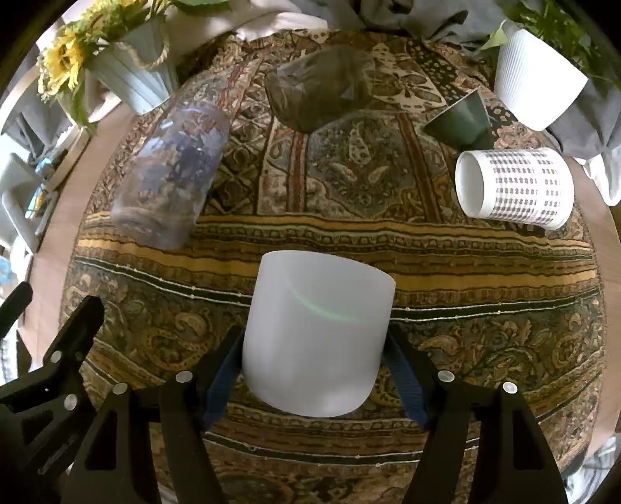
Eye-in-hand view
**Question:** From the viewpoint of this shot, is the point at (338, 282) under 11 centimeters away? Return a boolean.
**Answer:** True

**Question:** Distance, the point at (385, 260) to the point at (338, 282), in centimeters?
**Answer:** 8.3 centimeters

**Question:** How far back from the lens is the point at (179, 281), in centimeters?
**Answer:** 16.7 centimeters

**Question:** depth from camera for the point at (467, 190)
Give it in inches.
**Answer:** 5.9 inches

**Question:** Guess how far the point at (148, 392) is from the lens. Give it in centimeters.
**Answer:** 6.3 centimeters

